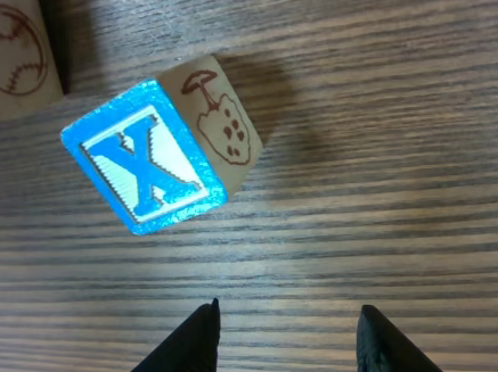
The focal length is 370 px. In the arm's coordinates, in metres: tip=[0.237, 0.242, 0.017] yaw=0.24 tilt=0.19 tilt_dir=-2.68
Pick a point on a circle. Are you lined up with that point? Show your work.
Circle: at (7, 40)
Spot straight below the gripper: (304, 254)
Gap right in the image: about -0.071 m
Gap up in the image: about 0.066 m
Image right, in the arm's axes = (cos(yaw), sin(yaw)) = (cos(0.24), sin(0.24)) = (0.971, 0.238)
Image up, in the arm's axes = (-sin(yaw), cos(yaw)) = (-0.238, 0.971)
Move = gap right * image right + gap up * image up = -0.071 * (0.971, 0.238) + 0.066 * (-0.238, 0.971) = (-0.085, 0.047) m
Target = tip + move = (0.237, 0.242) + (-0.085, 0.047) = (0.152, 0.289) m
Distance to move = sqrt((-0.085)^2 + 0.047^2) = 0.097 m
Lined up (within 0.02 m)? 0.097 >= 0.02, so no
